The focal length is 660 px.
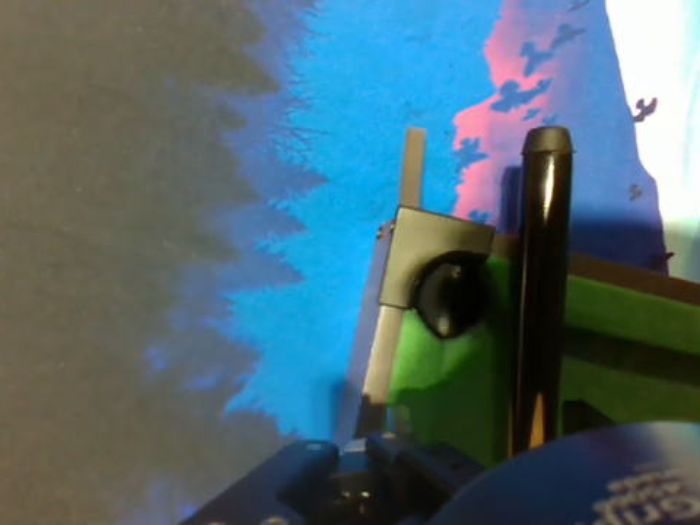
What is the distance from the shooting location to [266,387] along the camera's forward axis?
0.32m

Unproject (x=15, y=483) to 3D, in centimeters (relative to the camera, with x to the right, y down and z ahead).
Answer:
(-15.1, 10.0, 30.5)

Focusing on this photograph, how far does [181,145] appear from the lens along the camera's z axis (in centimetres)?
31.6

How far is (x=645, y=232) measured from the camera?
334mm

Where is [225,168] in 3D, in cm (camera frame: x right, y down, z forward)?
(-5.9, -4.5, 31.7)

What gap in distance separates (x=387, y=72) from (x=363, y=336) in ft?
0.44

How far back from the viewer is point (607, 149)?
0.33m

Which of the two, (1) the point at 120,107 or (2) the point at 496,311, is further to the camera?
(1) the point at 120,107

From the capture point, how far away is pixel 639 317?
0.26 metres

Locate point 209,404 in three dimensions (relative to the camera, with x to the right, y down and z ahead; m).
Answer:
(-0.066, 0.067, 0.313)

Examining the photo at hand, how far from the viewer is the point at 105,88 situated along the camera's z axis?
1.028 ft

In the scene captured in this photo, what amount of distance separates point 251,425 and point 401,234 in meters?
0.13

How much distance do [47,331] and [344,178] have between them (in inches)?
6.07

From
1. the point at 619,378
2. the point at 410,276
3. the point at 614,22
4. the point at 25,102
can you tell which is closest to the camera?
the point at 410,276

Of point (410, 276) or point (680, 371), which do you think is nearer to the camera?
point (410, 276)

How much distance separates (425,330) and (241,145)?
13.2 cm

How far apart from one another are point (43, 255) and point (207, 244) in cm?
7.3

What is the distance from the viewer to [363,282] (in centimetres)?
32.0

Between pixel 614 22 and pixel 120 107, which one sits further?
pixel 614 22

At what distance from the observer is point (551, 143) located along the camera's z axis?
23.3 cm

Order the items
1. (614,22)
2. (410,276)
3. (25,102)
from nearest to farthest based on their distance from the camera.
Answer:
(410,276) < (25,102) < (614,22)

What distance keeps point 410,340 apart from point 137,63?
0.18 meters

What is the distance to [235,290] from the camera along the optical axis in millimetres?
316
